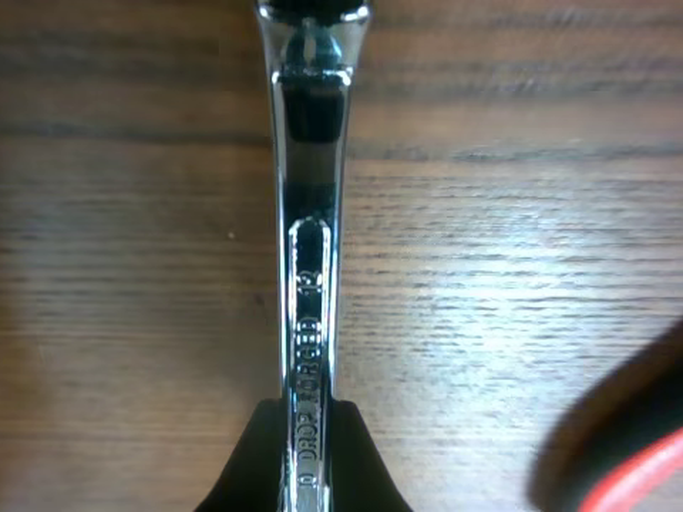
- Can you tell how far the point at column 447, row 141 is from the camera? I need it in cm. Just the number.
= 7.8
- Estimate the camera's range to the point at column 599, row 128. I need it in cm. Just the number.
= 7.8
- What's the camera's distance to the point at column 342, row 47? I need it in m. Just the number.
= 0.062
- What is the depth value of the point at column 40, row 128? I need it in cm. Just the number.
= 7.2
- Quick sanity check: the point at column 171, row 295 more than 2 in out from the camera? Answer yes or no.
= Yes.
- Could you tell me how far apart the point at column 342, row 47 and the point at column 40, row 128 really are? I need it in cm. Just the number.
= 5.1
